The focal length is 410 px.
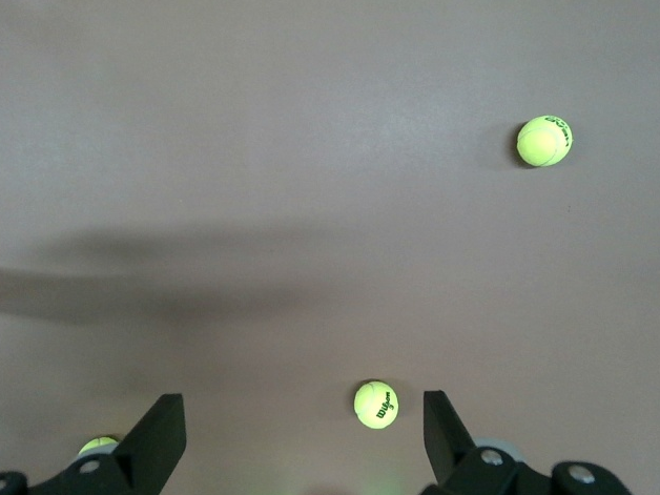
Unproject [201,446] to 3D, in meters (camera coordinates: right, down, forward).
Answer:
(-0.222, 0.343, 0.697)

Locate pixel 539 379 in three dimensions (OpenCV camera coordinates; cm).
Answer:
(34.2, 21.6, 65.6)

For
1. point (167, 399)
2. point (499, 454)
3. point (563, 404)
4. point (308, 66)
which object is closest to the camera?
point (499, 454)

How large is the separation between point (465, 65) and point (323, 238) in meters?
0.316

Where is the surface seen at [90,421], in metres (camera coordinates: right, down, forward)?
(-0.411, 0.300, 0.692)

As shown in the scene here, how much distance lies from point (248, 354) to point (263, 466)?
8.32 inches

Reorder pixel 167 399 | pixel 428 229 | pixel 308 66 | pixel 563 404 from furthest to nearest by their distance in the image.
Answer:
pixel 563 404 > pixel 428 229 > pixel 308 66 > pixel 167 399

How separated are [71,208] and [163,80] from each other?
9.51 inches

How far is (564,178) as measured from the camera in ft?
1.939

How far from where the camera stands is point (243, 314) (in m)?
0.646

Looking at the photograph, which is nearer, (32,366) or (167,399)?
(167,399)

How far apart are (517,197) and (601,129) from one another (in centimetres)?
14.8

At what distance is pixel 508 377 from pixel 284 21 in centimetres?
64.0

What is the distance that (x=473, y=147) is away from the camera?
1.924ft

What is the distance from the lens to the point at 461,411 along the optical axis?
671mm

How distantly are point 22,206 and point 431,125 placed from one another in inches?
24.70

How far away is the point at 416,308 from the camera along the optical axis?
2.091 feet

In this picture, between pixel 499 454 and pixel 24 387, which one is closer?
pixel 499 454

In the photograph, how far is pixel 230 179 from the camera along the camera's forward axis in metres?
0.604

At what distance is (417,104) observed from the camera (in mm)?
576

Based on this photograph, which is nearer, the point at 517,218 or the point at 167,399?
the point at 167,399

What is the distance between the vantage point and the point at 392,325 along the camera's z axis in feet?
2.111

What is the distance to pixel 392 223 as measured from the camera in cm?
61.1
